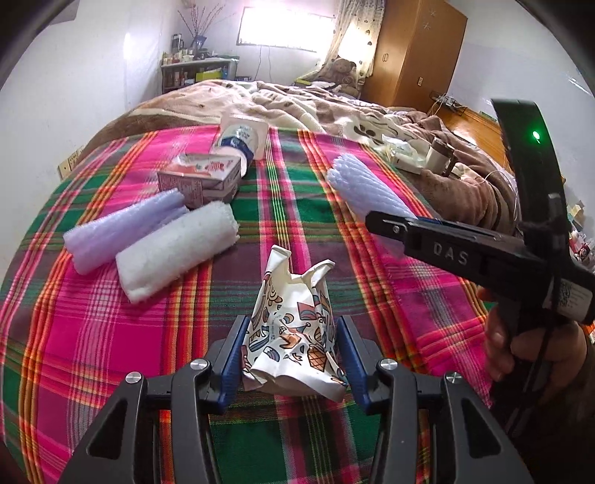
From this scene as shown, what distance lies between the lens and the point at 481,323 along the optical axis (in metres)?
0.164

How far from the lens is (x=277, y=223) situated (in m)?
0.202

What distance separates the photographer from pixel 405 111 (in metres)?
1.433

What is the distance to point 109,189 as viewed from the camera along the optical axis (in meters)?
0.196

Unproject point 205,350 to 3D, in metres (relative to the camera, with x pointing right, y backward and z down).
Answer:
(-0.052, -0.120, 0.052)

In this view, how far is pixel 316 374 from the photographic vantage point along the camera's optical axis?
0.281ft

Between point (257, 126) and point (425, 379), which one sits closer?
point (425, 379)

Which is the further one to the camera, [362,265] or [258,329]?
[362,265]

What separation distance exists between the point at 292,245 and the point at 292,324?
94mm

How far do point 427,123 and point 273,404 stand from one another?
1.639 metres

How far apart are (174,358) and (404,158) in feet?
2.169

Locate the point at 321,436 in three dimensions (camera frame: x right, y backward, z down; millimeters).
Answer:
(14, -96, 93)

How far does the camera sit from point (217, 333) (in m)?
0.129

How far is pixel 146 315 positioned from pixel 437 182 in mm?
736

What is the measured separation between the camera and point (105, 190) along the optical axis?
0.194 meters

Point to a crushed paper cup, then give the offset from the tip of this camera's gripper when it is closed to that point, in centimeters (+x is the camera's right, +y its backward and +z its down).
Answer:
(294, 320), offset (0.0, 2.7, -0.8)

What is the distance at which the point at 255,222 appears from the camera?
19.8cm

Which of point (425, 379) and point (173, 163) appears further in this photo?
point (173, 163)
